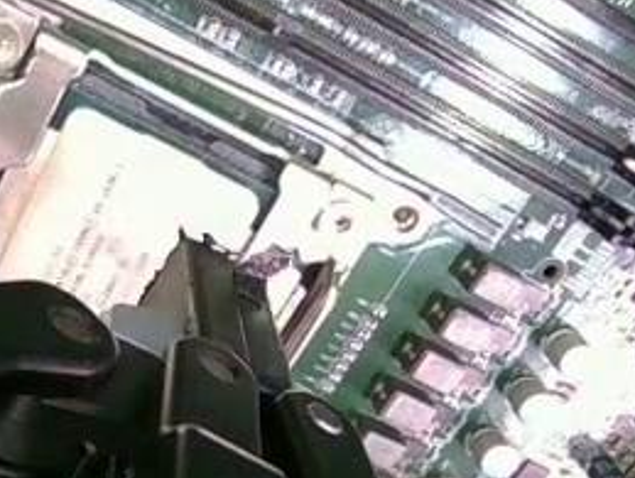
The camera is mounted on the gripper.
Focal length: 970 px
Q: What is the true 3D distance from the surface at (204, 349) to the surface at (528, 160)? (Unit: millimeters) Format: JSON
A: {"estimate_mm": 92}
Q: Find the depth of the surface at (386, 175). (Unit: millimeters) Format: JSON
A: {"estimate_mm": 189}
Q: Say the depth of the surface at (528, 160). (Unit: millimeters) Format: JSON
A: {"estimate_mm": 193}
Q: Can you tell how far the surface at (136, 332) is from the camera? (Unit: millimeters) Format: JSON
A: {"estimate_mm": 127}
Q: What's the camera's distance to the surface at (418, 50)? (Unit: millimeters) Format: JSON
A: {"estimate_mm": 182}
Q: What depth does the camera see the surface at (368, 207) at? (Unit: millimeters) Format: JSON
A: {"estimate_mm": 188}
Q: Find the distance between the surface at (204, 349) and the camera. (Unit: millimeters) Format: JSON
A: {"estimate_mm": 121}
